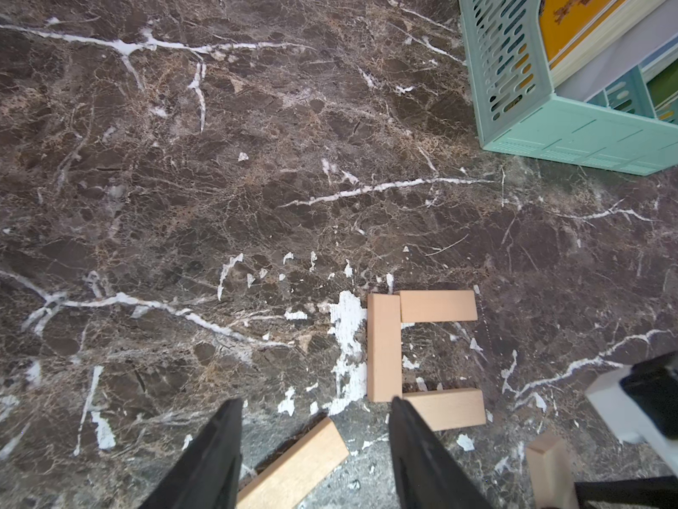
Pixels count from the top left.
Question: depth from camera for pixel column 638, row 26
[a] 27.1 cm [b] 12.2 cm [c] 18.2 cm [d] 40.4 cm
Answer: [a]

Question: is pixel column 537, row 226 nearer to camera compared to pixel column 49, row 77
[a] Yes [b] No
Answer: [b]

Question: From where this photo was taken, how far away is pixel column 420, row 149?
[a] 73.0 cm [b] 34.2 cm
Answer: [b]

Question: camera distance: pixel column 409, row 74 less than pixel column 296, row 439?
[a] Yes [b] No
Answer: [b]

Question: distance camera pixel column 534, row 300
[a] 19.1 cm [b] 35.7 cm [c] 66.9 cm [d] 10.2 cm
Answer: [b]

